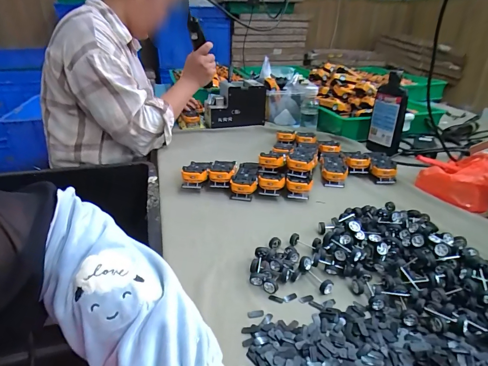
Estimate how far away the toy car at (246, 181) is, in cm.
69.3
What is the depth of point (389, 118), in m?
0.81
